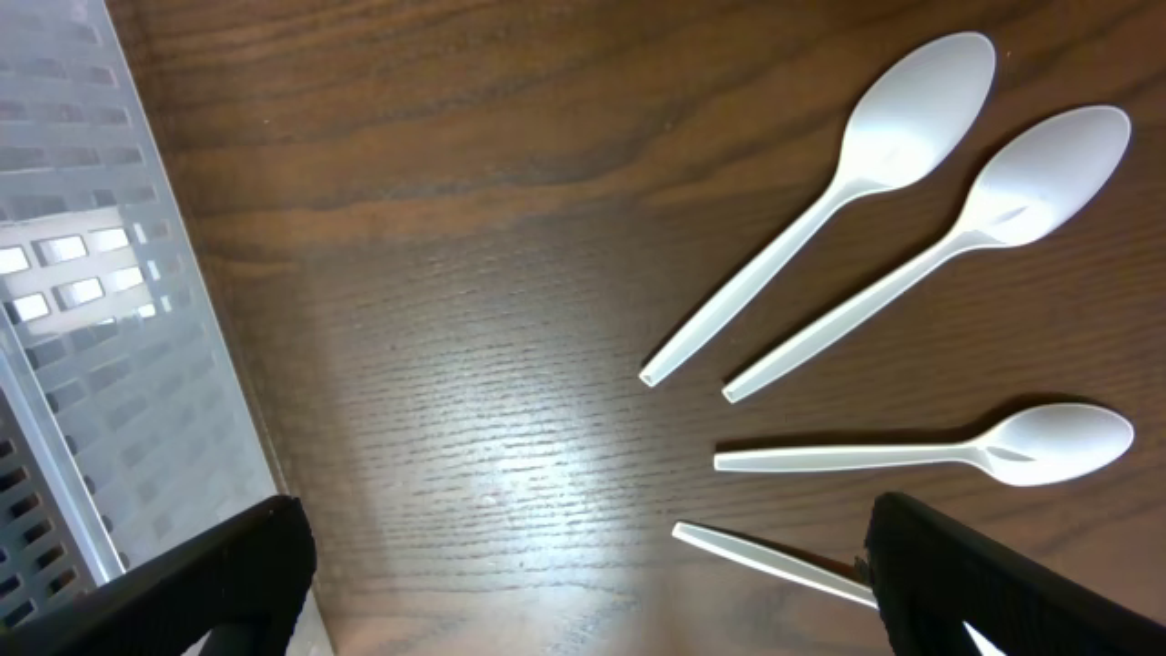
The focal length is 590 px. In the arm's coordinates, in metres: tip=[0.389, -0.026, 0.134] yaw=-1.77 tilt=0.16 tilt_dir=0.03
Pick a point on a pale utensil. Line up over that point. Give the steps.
Pale utensil: pixel (1059, 440)
Going straight down, the gripper lands at: (593, 315)
Offset right in the image: about 0.188 m
Offset up in the image: about -0.048 m
Image right, in the arm's axes = (cos(yaw), sin(yaw)) = (cos(-1.77), sin(-1.77)) = (-0.198, -0.980)
Image up, in the arm's axes = (-sin(yaw), cos(yaw)) = (0.980, -0.198)
Move = offset right * image right + offset up * image up = 0.188 * (-0.198, -0.980) + (-0.048) * (0.980, -0.198) = (-0.084, -0.175) m
Target = tip + move = (0.389, -0.026) + (-0.084, -0.175) = (0.305, -0.201) m
Length of the move = sqrt((-0.084)^2 + (-0.175)^2) = 0.194 m
Lined up before moving (within 0.02 m)? 0.194 >= 0.02, so no
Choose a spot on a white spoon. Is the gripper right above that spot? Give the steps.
White spoon: pixel (913, 117)
Going straight down, the gripper lands at: (593, 315)
Offset right in the image: about 0.109 m
Offset up in the image: about 0.074 m
Image right, in the arm's axes = (cos(yaw), sin(yaw)) = (cos(-1.77), sin(-1.77)) = (-0.198, -0.980)
Image up, in the arm's axes = (-sin(yaw), cos(yaw)) = (0.980, -0.198)
Move = offset right * image right + offset up * image up = 0.109 * (-0.198, -0.980) + 0.074 * (0.980, -0.198) = (0.051, -0.121) m
Target = tip + move = (0.389, -0.026) + (0.051, -0.121) = (0.440, -0.147) m
Length of the move = sqrt(0.051^2 + (-0.121)^2) = 0.131 m
Lined up (within 0.02 m)? 0.131 >= 0.02, so no
